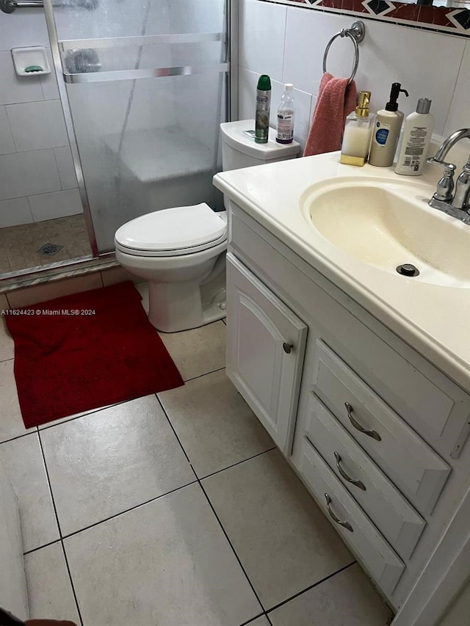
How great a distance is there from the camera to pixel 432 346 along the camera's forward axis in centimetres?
71

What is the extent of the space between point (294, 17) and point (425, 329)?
1332 mm

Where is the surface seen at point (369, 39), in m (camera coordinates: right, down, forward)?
(0.37, -0.74, 1.31)

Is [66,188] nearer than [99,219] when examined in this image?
No

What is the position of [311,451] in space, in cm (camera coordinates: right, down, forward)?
(19, 35, 121)

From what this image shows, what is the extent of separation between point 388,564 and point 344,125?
45.4 inches

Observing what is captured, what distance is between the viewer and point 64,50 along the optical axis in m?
1.73

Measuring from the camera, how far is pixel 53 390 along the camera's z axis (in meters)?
1.77

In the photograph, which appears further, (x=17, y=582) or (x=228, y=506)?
(x=228, y=506)

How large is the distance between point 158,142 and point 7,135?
3.00 feet

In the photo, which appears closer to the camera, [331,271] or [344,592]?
[331,271]

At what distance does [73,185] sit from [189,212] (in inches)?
42.6

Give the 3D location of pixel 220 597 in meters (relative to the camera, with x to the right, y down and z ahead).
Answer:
(-0.04, 0.72, 1.22)

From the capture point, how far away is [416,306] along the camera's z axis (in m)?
0.77

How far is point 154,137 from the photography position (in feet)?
6.79

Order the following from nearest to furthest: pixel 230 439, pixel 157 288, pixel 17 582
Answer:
pixel 17 582, pixel 230 439, pixel 157 288

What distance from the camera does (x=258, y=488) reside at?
57.4 inches

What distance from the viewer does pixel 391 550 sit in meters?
0.99

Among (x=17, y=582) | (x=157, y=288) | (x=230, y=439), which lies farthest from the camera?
(x=157, y=288)

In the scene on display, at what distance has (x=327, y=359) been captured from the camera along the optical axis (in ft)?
3.32

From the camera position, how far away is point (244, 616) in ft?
3.88

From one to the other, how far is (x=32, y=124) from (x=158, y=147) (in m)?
0.83

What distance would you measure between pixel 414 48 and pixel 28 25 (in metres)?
1.88
